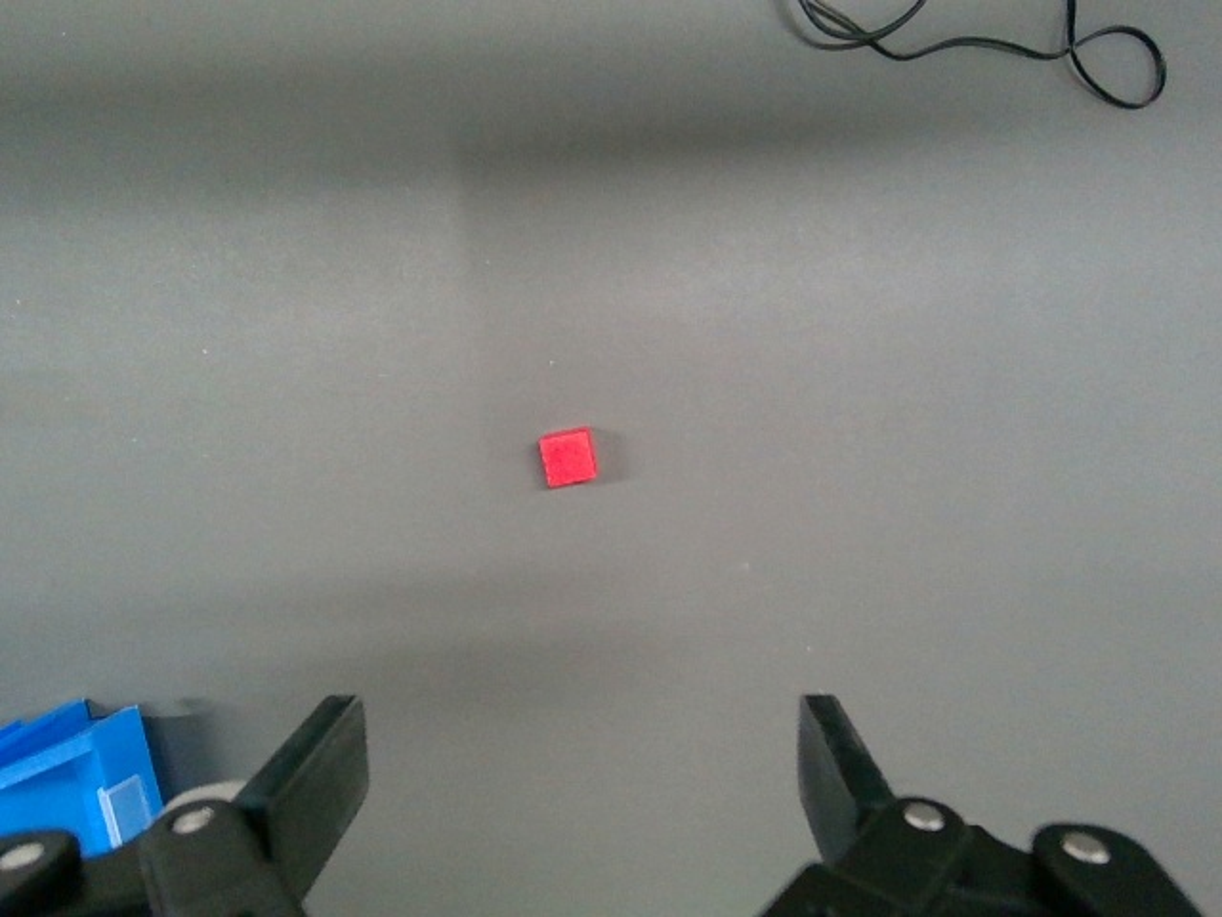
How much jaw opening does the red cube require? Report lengths in inches.
Answer: About 1.5 inches
Estimate the true distance between the blue bin at (x=79, y=774) and the red cube at (x=569, y=463). Report lengths in inches.
Answer: About 17.3 inches
For this image, determine the depth of the red cube. Report lengths in inches.
Answer: About 22.1 inches
